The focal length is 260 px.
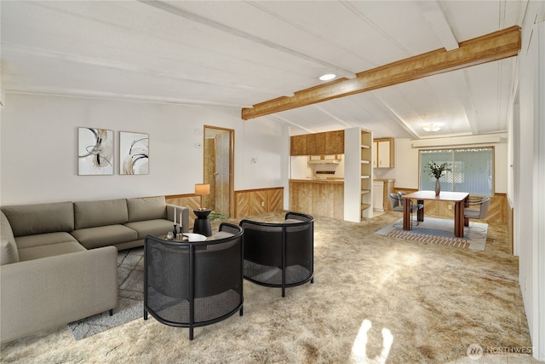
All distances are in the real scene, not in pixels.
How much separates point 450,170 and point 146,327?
845 cm

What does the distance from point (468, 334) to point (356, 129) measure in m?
5.08

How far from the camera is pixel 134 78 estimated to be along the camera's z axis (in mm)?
3684

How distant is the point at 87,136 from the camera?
14.7ft

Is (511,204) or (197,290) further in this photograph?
(511,204)

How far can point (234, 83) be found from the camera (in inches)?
168

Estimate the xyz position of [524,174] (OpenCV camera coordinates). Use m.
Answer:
(2.28, -0.07, 2.39)

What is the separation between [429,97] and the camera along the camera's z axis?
4.83m

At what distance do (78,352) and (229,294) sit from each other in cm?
112

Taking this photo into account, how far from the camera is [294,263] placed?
2.81m

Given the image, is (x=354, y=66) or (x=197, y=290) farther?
(x=354, y=66)

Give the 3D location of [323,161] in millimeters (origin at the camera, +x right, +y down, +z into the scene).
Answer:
(1677, -676, 8758)

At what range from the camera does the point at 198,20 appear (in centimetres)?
237

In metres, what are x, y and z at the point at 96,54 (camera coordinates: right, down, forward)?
(-1.89, -1.37, 2.84)

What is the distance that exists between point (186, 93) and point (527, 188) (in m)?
4.68

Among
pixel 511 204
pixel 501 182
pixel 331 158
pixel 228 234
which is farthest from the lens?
pixel 331 158

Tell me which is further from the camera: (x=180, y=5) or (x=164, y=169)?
(x=164, y=169)

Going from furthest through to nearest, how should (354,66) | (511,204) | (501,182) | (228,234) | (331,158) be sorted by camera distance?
(331,158)
(501,182)
(511,204)
(354,66)
(228,234)

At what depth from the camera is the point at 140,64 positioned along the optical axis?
3.21 m

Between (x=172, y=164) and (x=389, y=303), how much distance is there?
15.7ft

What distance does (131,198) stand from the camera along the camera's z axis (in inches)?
196

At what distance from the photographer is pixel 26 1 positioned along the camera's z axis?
6.35 feet

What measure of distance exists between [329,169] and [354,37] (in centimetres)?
653
